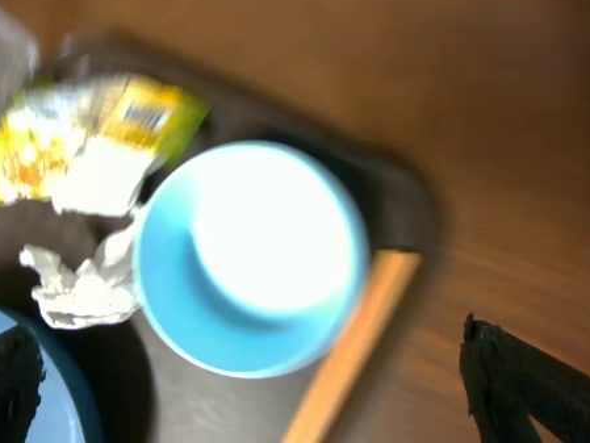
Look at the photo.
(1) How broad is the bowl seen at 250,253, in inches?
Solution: Best guess: 4.9 in.
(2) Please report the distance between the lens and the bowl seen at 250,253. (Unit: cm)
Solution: Roughly 26.3 cm from the viewpoint.
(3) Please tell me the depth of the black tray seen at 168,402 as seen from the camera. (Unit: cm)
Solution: The black tray seen at 168,402 sits about 27.4 cm away.
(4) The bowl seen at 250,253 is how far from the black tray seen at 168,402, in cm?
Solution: approx 11.2 cm
